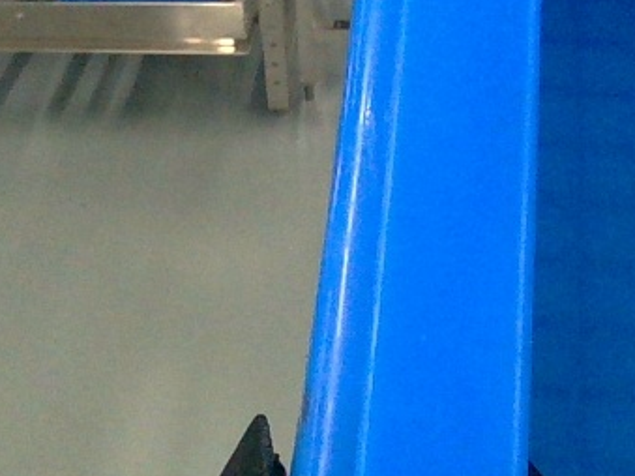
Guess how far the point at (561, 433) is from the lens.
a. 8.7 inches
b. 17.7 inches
a
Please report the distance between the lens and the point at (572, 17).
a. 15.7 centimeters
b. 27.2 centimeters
b
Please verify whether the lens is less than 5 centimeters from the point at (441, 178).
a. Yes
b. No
b
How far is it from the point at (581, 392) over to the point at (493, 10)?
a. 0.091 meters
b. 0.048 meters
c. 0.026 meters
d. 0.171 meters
d
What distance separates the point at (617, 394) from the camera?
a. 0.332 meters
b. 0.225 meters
b
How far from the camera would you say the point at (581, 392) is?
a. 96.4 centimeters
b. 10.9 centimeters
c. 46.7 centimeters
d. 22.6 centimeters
d
